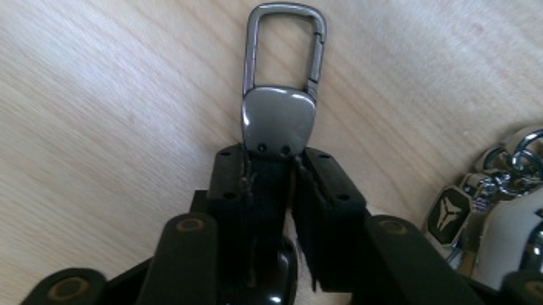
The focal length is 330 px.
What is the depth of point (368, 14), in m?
0.091
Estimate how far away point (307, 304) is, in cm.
12.8
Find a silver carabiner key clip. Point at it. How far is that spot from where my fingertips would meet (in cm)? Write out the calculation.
Where the fingertips would meet: pixel (269, 181), depth ≈ 11.2 cm
Silver carabiner key clip: pixel (278, 106), depth ≈ 8.1 cm
Ahead = object depth − fingertip depth = 8.1 − 11.2 = -3.1 cm
Right of the fingertips ≈ 0.0 cm
Down from the fingertips ≈ -2.0 cm
Total distance = √(ahead² + right² + down²) = √((-3.1)² + 0.0² + (-2.0)²) = 3.7 cm
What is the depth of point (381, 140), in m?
0.104
